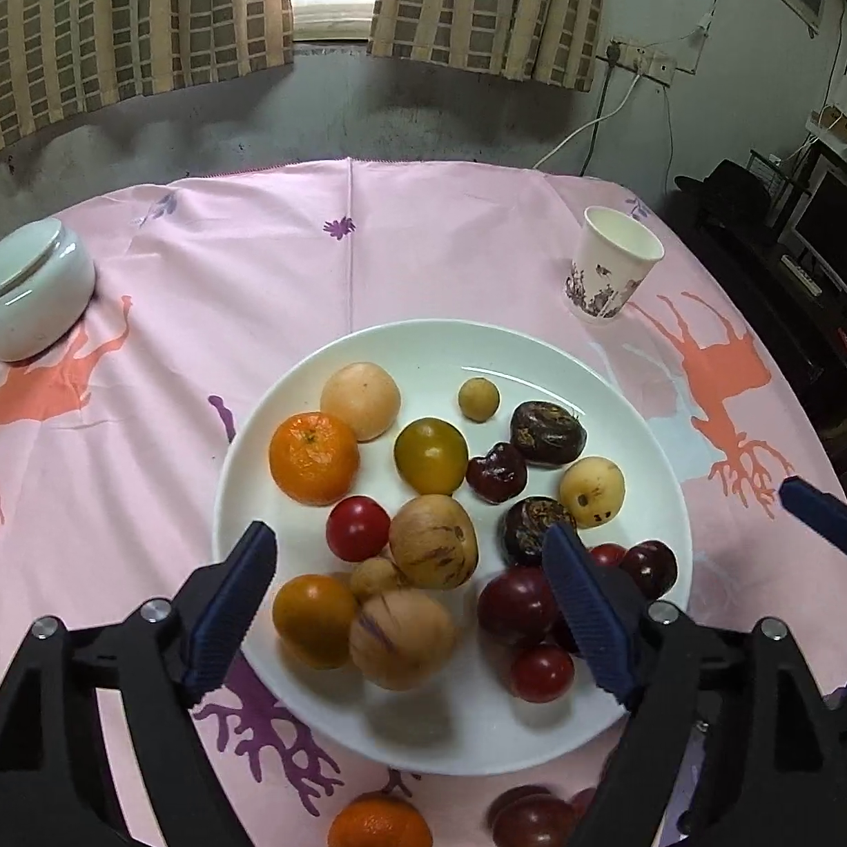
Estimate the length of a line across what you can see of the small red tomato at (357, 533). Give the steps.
Physical size ≈ 3.1 cm
Endpoints: (357, 495), (357, 562)
Size in pixels = 562 - 495 = 67 px
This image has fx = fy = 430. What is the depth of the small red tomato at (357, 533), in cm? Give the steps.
Depth = focal length · physical size / size in pixels = 430 · 3.1 / 67 = 19.9 cm
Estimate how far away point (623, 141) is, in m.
0.839
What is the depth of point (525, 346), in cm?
26.9
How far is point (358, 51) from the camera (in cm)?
63.6
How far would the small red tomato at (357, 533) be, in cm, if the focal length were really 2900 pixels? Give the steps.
Depth = focal length · physical size / size in pixels = 2900 · 3.1 / 67 = 134.2 cm
